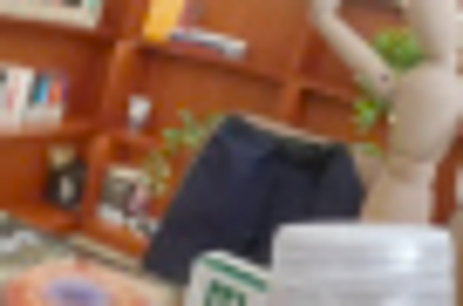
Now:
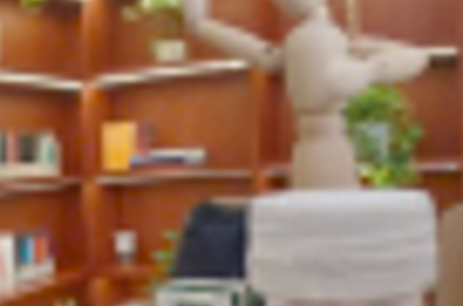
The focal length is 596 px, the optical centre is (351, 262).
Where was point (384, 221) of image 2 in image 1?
moved
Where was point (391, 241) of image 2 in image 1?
moved
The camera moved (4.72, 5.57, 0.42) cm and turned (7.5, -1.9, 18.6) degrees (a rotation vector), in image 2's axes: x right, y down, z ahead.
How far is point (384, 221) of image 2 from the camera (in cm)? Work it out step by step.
In image 1: it moved, so can't triangulate
Depth by eye ≈ 10.7 cm
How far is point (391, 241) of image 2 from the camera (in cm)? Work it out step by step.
In image 1: it moved, so can't triangulate
Depth by eye ≈ 10.8 cm
